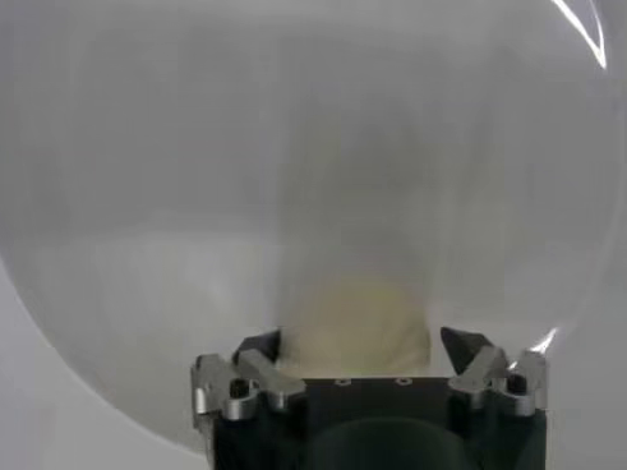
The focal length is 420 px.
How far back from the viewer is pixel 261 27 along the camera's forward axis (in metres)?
0.208

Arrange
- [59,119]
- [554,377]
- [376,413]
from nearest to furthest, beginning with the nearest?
[376,413]
[59,119]
[554,377]

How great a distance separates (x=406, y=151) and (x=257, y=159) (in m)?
0.079

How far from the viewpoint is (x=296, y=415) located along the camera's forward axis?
147 mm

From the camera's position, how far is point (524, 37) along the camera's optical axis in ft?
0.711

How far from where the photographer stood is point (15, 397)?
0.728 ft

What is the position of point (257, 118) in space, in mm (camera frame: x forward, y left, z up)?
(215, 28, 59)

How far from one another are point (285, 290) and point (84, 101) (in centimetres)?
13.1

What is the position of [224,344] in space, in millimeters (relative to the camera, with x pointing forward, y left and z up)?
(229, 48, -59)

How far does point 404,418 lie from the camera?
0.138 metres

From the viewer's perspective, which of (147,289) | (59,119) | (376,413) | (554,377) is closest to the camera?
(376,413)

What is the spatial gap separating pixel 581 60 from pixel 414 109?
3.71 inches

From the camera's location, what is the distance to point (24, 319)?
0.218m

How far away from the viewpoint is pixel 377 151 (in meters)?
0.224

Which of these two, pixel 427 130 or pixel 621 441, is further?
pixel 621 441

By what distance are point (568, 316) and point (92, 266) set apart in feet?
0.859

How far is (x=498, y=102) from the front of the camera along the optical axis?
22.4cm

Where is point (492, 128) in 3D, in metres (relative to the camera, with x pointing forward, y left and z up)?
(0.226, -0.099, 0.059)

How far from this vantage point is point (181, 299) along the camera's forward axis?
0.224m

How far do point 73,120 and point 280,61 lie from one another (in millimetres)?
100

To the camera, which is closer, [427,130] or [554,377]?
[427,130]

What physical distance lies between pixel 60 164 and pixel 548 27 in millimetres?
252

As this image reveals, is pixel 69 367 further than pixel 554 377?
No
